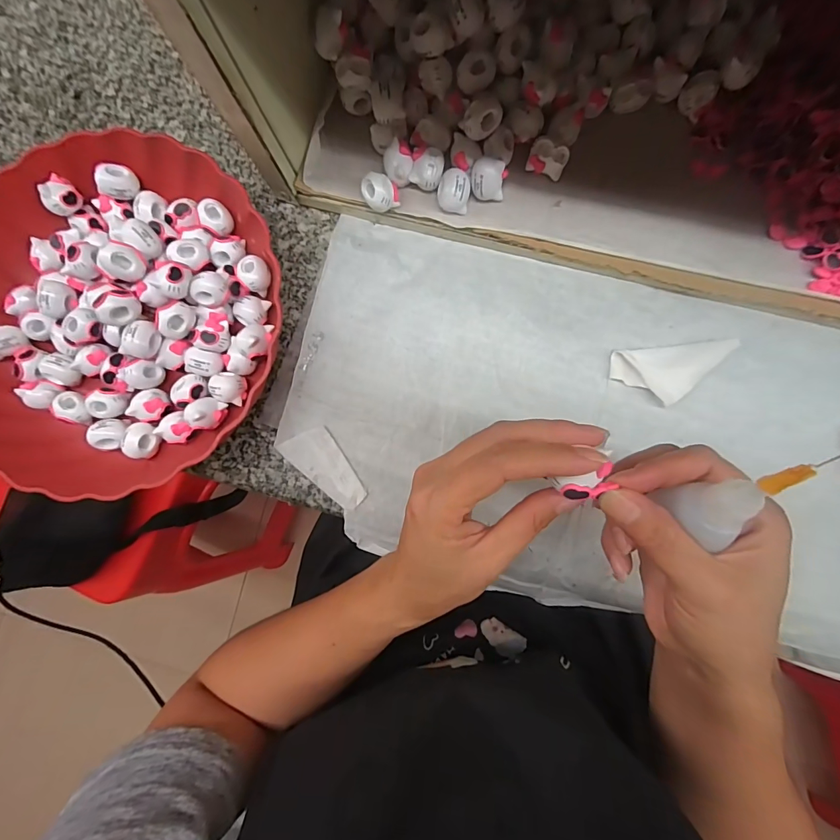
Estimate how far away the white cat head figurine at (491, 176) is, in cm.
26.8
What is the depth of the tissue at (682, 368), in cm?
27.2
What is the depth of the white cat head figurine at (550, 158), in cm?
27.3
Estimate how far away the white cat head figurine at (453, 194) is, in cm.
27.3
